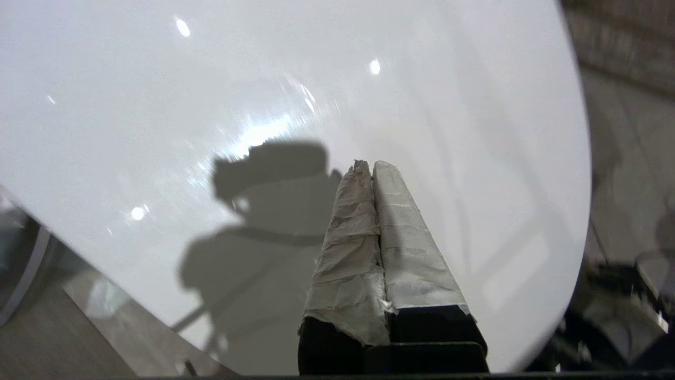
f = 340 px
Query: What's the z-distance of the glossy lid at [263, 79] from the camera? I need it in centimeters.
Result: about 20.5 cm
Query: How far away does the point at [372, 46] sit from the point where this was shot? I need it in centimeters.
Result: about 21.6 cm
Query: Would you say the point at [294, 104] is behind the point at [103, 304], depth-wise, from the camera's view?
Result: no
Query: Which one is more in the foreground, the point at [381, 70] or the point at [186, 47]?
Result: the point at [186, 47]
Query: Tell me the distance between the camera and the point at [293, 31]. I need it in centimeters.
Result: about 20.4 cm
Query: Let me know the depth of the point at [148, 86]. I need it in centimeters.
Result: about 19.5 cm
Query: Calculate the distance from the point at [293, 31] to the glossy lid at [263, 79]. I need it in centimeters.
Result: about 3.4 cm
Query: need distance the point at [186, 47] to the point at [148, 86]
I need it in centimeters.
Result: about 3.1 cm
